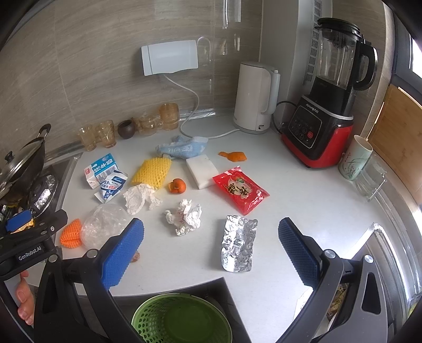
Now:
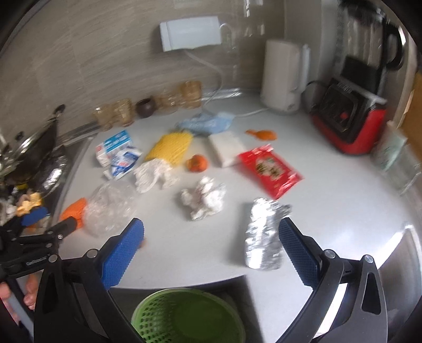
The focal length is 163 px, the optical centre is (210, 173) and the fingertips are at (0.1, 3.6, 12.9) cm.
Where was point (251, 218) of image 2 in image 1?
[225, 231]
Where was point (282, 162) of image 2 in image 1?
[250, 182]
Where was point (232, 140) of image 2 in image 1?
[206, 163]
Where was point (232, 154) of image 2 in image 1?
[206, 177]
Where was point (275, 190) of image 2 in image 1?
[244, 207]
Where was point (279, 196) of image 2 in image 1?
[248, 212]
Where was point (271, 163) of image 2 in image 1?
[241, 183]
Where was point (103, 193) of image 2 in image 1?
[97, 216]
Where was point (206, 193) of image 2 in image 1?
[187, 213]
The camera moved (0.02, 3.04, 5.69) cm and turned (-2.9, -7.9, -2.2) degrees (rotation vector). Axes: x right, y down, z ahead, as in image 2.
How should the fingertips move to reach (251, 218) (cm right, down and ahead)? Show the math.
In image 1: (225, 231)
Lens distortion: small
Without the rotation = (225, 231) rotated by (2.9, 7.9, 2.2) degrees = (246, 224)
Shift in y = 224 - 218 = 6 px, too small to triangulate
Depth: about 24.8 cm
Right of the camera: about 6.5 cm
Down from the camera: about 7.2 cm
From the fingertips = (right, down, depth) - fingertips = (6.5, 7.2, 24.8) - (0.1, 3.6, 12.9) = (6.4, 3.6, 11.9) cm
Between the fingers? no
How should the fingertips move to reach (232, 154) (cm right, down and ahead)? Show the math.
In image 1: (206, 177)
Lens distortion: small
Without the rotation = (206, 177) rotated by (2.9, 7.9, 2.2) degrees = (229, 169)
Shift in y = 169 - 154 = 15 px
Pixels from centre = 169 - 173 = -4 px
Depth = (focal length * move down - pixels from centre * move ahead) / shift = (163 * 3.04 - (-4) * 5.69) / 15 = (495.52 - (-22.76)) / 15 = 518.28 / 15 = 34.6 cm
Right of the camera = (x - centre x) * depth / focal length = (232 - 210) * 34.6 / 163 = 4.7 cm
Down from the camera = (y - centre y) * depth / focal length = (154 - 173) * 34.6 / 163 = -4.0 cm
From the fingertips = (right, down, depth) - fingertips = (4.7, -4.0, 34.6) - (0.1, 3.6, 12.9) = (4.6, -7.6, 21.7) cm
Between the fingers? no
